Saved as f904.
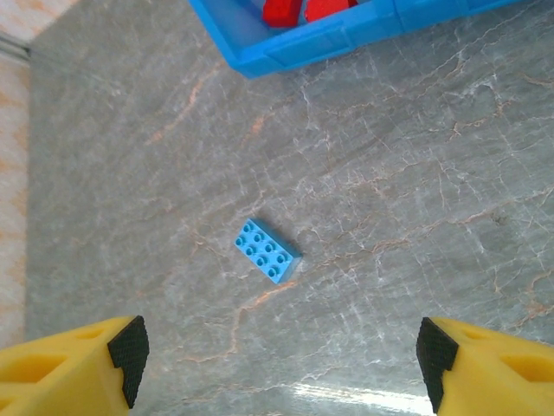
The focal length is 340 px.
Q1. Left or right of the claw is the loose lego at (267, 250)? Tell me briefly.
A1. left

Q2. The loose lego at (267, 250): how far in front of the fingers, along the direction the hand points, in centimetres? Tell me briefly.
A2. Roughly 20.0 centimeters ahead of the tips.

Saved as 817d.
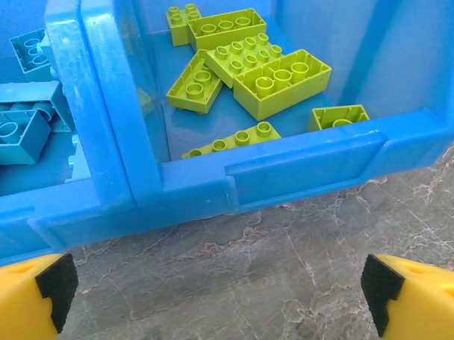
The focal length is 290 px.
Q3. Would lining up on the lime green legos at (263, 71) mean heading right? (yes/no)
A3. Yes

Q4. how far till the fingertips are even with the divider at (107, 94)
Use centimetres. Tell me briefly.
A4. Around 3.1 centimeters forward.

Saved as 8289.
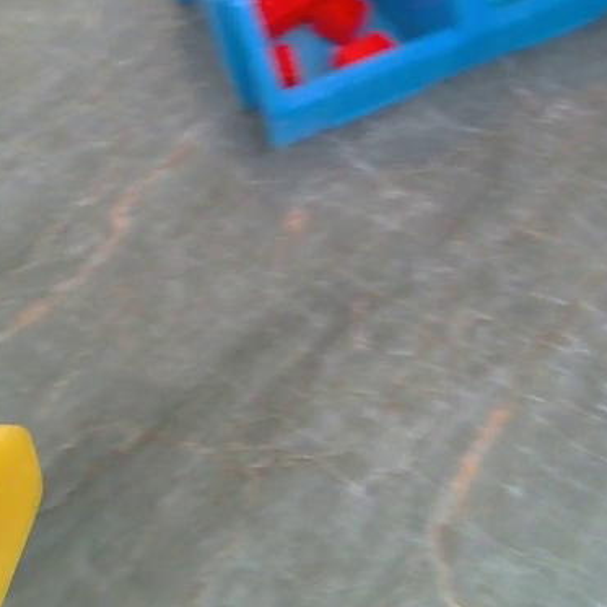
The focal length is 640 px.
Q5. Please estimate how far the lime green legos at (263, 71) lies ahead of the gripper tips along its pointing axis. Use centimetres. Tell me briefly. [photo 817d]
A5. Approx. 15.1 centimeters.

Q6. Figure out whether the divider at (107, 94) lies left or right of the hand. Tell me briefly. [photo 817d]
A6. Left, I think.

